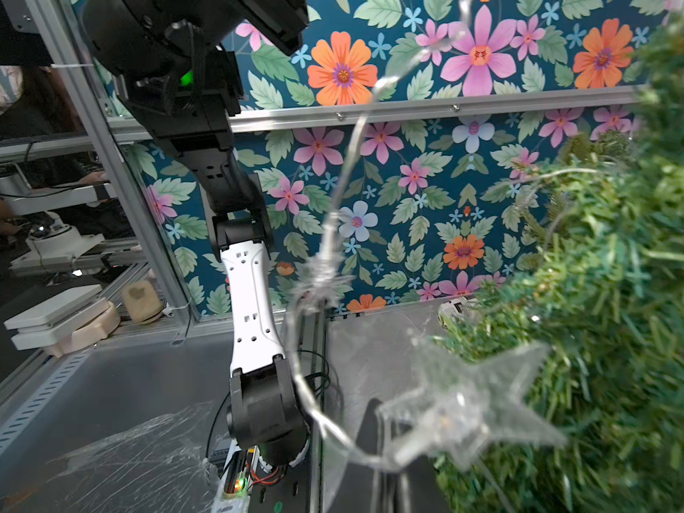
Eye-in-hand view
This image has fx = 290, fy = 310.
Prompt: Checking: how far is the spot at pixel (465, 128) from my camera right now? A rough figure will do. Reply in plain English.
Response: Along the camera's viewing axis, the spot at pixel (465, 128) is 54 centimeters out.

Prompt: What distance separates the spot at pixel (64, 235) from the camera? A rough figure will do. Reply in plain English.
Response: The camera is separated from the spot at pixel (64, 235) by 106 centimeters.

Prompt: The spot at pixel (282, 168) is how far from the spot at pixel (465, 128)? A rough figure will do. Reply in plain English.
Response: In the real scene, the spot at pixel (465, 128) and the spot at pixel (282, 168) are separated by 37 centimeters, point to point.

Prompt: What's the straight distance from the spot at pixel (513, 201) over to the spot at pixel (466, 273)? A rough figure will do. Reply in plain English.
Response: The real-world distance between the spot at pixel (513, 201) and the spot at pixel (466, 273) is approximately 19 centimeters.

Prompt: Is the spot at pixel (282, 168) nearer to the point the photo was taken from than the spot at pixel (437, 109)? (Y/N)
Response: N.

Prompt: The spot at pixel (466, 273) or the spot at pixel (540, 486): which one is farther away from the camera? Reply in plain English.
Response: Between the spot at pixel (466, 273) and the spot at pixel (540, 486), the one lying at greater depth is the spot at pixel (466, 273).

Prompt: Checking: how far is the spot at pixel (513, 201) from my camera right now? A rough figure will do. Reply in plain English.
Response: By my estimate, the spot at pixel (513, 201) is 60 centimeters from the camera.

